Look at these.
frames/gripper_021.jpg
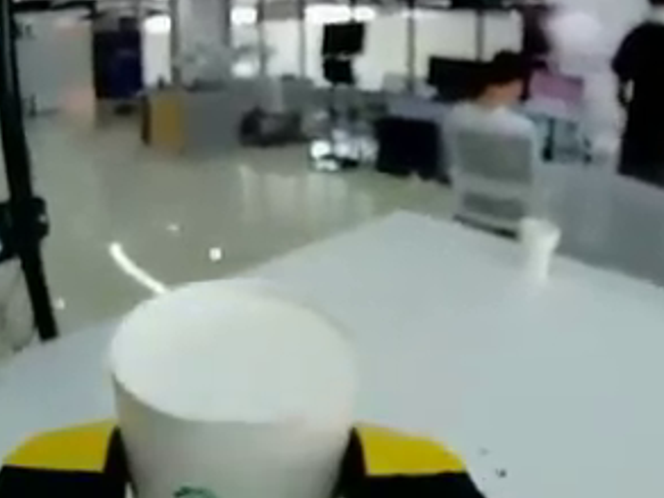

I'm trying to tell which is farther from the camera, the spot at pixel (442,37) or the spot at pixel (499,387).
spot at pixel (442,37)

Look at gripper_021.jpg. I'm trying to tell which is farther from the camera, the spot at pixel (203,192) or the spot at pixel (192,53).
spot at pixel (192,53)

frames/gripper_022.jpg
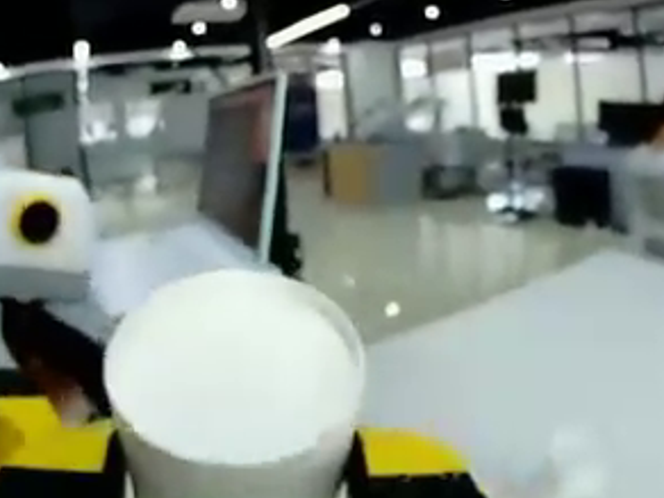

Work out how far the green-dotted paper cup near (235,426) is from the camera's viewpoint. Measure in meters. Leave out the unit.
0.08

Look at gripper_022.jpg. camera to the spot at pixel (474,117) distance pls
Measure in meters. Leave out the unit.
5.31

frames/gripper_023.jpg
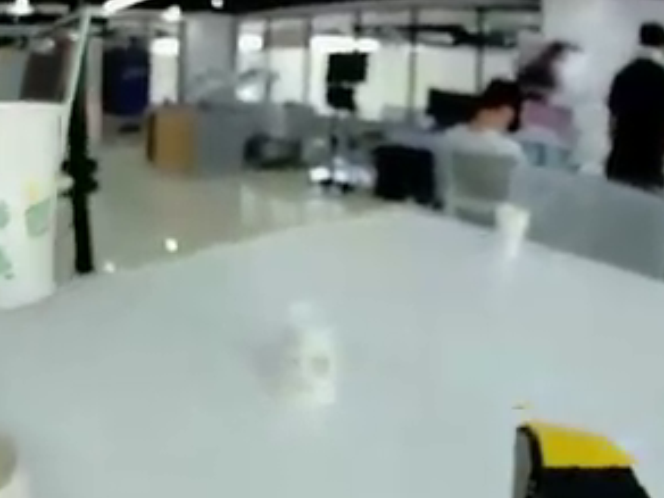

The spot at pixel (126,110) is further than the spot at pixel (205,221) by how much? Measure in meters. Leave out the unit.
1.42

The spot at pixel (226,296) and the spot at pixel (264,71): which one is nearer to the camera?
spot at pixel (226,296)

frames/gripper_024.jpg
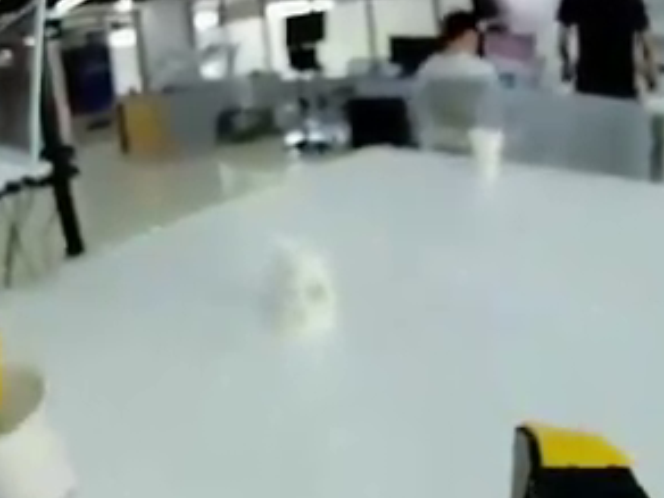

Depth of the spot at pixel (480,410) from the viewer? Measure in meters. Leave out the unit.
0.35

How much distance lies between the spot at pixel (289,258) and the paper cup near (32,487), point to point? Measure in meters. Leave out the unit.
0.30

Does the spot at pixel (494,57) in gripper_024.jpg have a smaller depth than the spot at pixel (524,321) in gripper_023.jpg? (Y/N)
N.

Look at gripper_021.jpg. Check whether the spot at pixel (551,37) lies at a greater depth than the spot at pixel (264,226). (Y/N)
N.

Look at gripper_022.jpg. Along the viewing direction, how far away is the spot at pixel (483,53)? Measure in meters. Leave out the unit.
5.13

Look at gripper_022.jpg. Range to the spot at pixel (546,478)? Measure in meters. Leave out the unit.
0.33

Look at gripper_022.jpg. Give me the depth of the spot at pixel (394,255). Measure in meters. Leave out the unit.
3.97

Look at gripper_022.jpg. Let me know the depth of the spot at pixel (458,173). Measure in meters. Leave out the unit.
5.49

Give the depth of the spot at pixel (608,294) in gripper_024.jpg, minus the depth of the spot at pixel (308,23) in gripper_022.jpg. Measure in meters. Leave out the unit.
-4.91

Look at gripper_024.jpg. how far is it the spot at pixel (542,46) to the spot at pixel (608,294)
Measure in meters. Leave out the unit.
2.80

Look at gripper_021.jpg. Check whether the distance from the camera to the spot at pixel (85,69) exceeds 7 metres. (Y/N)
N.

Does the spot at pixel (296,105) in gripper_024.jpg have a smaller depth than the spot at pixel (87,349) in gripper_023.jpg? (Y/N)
N.

